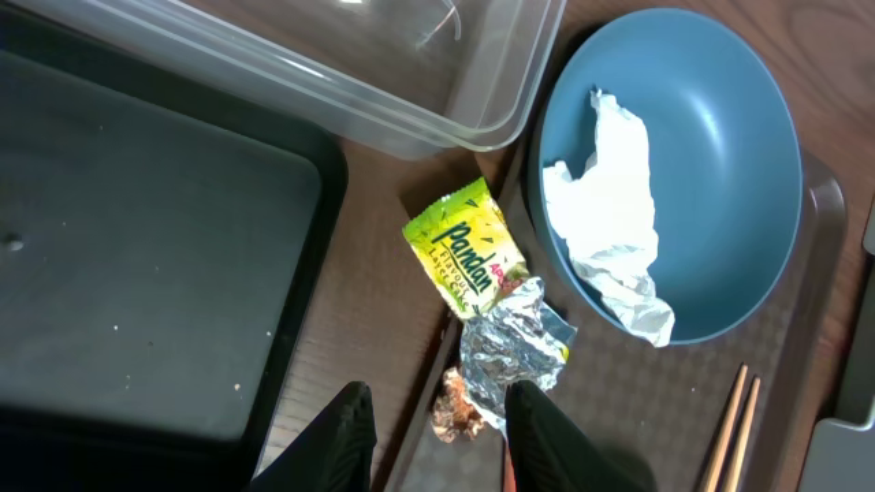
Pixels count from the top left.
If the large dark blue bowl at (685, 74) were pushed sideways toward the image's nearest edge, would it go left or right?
Right
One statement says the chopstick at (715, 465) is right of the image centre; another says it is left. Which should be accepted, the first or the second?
The first
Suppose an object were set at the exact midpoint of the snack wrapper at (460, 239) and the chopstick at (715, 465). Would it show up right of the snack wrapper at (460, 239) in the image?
Yes
